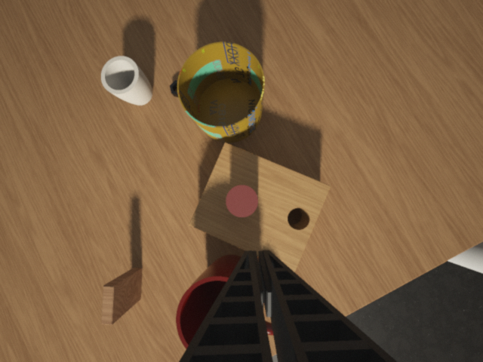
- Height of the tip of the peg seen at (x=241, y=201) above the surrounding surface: 3 cm
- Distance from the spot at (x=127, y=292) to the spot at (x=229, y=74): 30 cm
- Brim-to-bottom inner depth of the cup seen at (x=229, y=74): 7 cm
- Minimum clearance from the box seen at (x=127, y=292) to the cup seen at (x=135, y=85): 22 cm
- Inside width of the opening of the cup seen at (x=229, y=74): 9 cm
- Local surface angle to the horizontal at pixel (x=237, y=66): 89°
